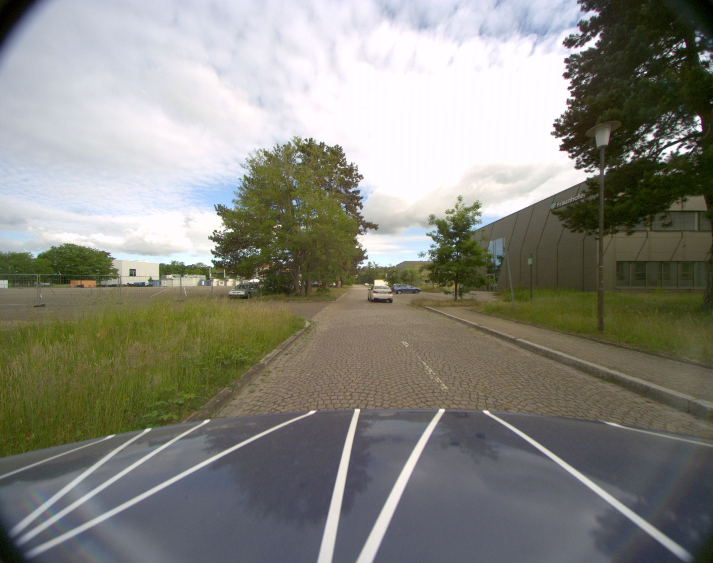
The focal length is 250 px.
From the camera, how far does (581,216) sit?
10.6m

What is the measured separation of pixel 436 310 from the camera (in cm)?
1457

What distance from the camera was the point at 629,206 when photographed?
8.70m

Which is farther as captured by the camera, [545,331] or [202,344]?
[545,331]

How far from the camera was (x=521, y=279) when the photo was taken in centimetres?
2948

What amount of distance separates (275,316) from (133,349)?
4503 millimetres

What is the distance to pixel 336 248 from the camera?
68.8ft

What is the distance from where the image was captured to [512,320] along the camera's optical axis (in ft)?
32.4

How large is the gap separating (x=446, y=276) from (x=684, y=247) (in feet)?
67.6

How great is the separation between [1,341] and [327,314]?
1035 centimetres

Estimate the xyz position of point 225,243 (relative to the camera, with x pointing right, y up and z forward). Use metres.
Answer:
(-13.57, 4.18, 25.75)

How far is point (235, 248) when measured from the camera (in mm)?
26186

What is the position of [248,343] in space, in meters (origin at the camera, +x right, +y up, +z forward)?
(-2.38, -1.29, 5.47)

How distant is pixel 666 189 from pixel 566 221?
4158 mm

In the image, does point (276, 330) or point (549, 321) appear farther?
point (549, 321)

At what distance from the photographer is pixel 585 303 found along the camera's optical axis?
1594cm

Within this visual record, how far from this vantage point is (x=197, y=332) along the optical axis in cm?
552

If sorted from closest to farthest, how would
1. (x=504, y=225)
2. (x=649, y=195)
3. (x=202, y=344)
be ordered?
(x=202, y=344) → (x=649, y=195) → (x=504, y=225)

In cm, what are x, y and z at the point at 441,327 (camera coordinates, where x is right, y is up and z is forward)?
(324, -167, 967)

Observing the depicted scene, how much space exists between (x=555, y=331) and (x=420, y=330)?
4.03 metres

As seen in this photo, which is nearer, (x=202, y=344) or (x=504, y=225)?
(x=202, y=344)

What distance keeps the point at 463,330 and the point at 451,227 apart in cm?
965

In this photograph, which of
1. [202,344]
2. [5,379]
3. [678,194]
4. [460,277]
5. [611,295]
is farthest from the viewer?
[611,295]
